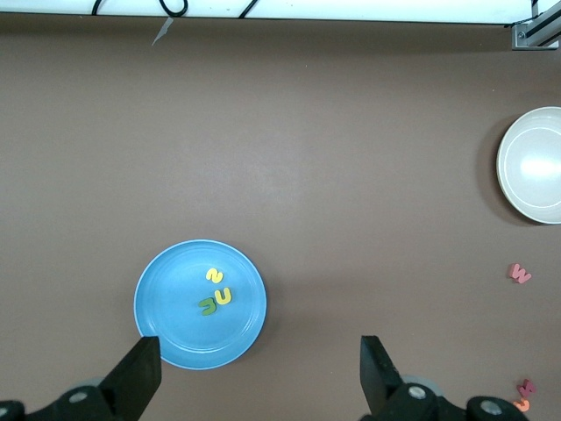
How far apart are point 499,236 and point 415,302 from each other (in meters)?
0.18

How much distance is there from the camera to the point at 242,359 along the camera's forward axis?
0.54 meters

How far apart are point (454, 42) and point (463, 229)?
1.056ft

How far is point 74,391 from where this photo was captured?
10.3cm

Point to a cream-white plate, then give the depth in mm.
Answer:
(535,167), 579 mm

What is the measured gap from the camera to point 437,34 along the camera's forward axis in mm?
578

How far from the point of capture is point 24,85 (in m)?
0.52

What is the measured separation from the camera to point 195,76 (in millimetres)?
545

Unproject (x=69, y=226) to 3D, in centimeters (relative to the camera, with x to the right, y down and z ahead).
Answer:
(-33.2, 1.9, 52.5)

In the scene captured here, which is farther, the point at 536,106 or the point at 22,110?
the point at 536,106

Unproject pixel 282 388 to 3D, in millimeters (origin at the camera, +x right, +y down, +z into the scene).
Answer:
(-1, 281, 547)

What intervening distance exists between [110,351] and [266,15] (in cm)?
59.5

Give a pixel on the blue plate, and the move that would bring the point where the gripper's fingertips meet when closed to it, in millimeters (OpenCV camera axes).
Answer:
(167, 310), offset (-170, 87, 364)

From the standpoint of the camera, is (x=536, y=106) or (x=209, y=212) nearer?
(x=209, y=212)

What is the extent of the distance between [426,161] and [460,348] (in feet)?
1.05

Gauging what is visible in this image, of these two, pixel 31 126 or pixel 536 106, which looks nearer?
pixel 31 126

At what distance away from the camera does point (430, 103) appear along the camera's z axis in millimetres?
574

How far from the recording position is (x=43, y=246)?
0.52m

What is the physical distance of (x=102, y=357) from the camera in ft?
1.72
